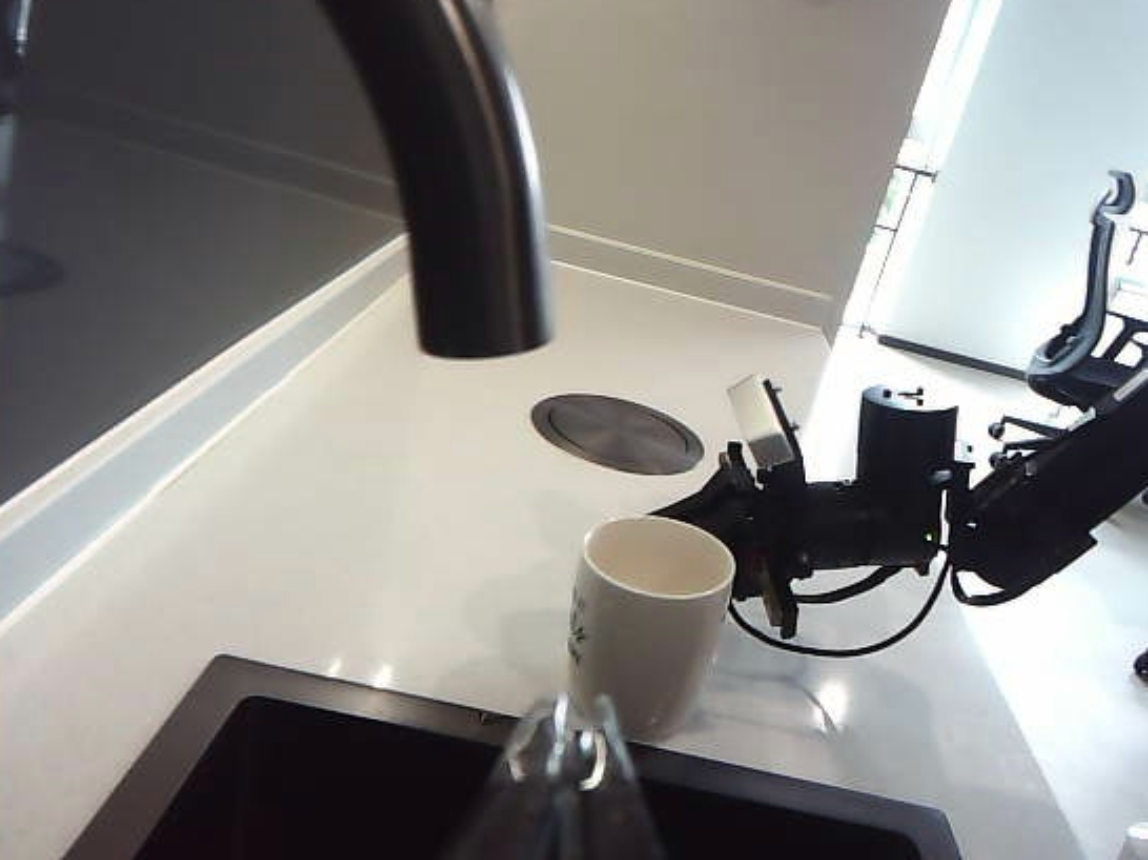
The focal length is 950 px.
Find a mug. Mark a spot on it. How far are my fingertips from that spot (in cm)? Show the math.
Where the fingertips would meet: at (576, 740), depth ≈ 9.5 cm
Mug: at (648, 619), depth ≈ 49.6 cm
Forward = object depth − fingertip depth = 49.6 − 9.5 = 40.1 cm
Right of the fingertips ≈ -0.2 cm
Down from the fingertips ≈ 9.8 cm
Distance = √(forward² + right² + down²) = √(40.1² + (-0.2)² + 9.8²) = 41.3 cm
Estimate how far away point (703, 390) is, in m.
1.066
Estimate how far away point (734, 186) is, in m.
1.395
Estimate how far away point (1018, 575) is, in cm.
59.3
